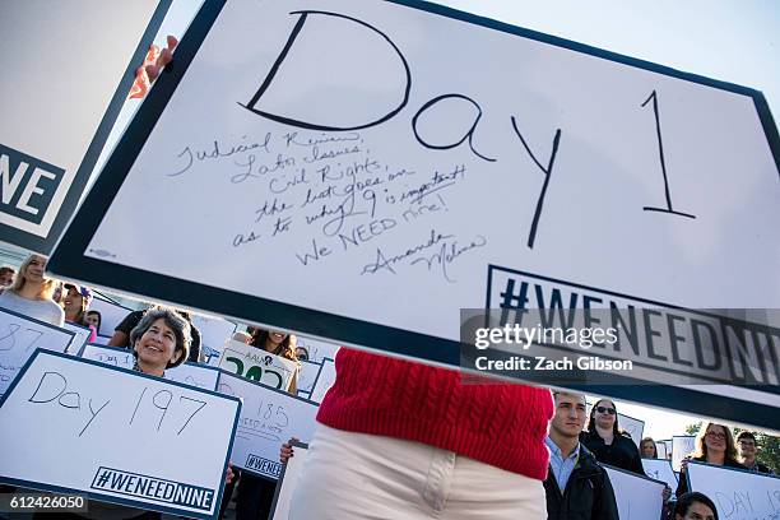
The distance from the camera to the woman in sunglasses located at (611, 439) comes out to 5.0 metres.
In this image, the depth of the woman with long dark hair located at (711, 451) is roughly 4.8 metres.
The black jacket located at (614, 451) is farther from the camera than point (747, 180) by 2.7 metres.
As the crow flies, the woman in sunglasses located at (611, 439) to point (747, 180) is 3.1 metres.
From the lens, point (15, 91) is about 2.1 metres away.
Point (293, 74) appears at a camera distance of 2.2 metres.
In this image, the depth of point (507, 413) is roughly 2.2 metres.
